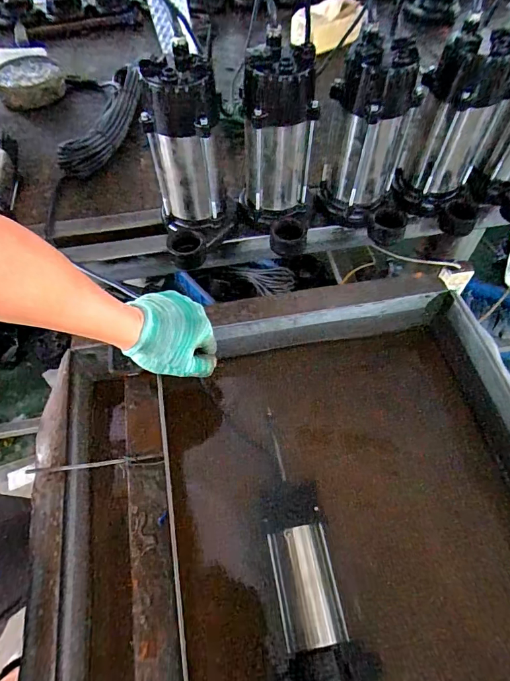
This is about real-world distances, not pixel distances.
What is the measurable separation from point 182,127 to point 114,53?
686 millimetres

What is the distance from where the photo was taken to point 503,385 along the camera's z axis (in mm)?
538

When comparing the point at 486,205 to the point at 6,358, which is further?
the point at 6,358

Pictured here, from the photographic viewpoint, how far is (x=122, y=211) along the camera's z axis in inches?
27.82

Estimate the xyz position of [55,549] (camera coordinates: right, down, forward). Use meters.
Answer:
(-0.205, 0.214, 0.416)

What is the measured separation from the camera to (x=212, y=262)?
2.247 feet

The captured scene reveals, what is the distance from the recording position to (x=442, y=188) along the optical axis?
65.3cm

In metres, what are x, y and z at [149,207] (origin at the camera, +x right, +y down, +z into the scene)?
(-0.184, -0.232, 0.708)

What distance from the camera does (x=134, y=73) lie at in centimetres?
81.4

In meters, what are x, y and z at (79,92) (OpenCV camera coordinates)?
(-0.396, -0.561, 0.918)

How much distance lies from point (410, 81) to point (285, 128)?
0.169m

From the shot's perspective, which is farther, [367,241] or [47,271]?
[367,241]

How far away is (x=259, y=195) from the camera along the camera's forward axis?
60.8cm

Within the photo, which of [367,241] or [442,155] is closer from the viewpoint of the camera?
[442,155]

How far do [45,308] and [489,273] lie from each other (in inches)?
65.90

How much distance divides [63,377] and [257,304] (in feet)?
0.921

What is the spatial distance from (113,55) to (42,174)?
477mm

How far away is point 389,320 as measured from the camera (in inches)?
25.40

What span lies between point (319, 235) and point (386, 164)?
5.78 inches

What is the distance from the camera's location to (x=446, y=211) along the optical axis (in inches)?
25.75

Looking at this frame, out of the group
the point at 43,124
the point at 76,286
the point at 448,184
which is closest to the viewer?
the point at 76,286

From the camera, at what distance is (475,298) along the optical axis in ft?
5.152

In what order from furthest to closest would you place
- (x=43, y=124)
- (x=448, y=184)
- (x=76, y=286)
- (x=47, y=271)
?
(x=43, y=124), (x=448, y=184), (x=76, y=286), (x=47, y=271)
